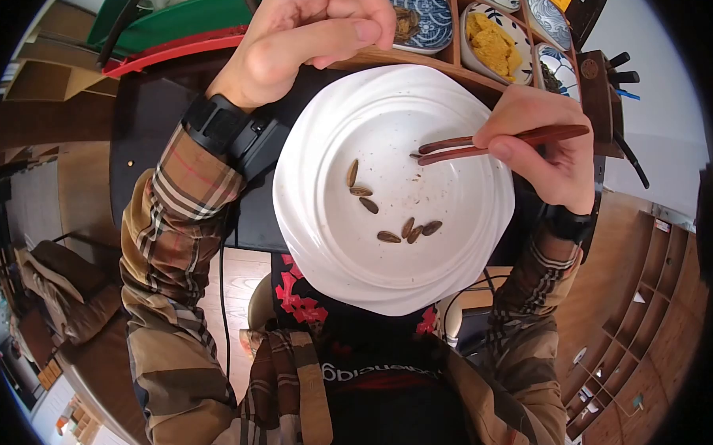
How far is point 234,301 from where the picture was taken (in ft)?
3.409

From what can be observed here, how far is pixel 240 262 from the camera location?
984mm

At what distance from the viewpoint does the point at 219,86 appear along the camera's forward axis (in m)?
0.120

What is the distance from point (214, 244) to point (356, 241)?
0.434 feet

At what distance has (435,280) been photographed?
215mm

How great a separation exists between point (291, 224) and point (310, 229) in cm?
1.5

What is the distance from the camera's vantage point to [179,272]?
0.578ft

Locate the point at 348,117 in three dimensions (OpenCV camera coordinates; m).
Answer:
(-0.006, -0.078, 0.169)

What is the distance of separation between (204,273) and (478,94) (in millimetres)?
316

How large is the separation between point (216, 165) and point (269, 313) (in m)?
0.434

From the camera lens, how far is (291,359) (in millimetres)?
255

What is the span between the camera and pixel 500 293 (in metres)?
0.311

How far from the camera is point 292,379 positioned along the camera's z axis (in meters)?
0.219

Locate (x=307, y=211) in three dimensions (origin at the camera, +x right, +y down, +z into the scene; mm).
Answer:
(-37, -9, 183)

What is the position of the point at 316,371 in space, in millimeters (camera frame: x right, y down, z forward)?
(-42, 165, 230)

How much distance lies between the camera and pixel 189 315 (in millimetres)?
179
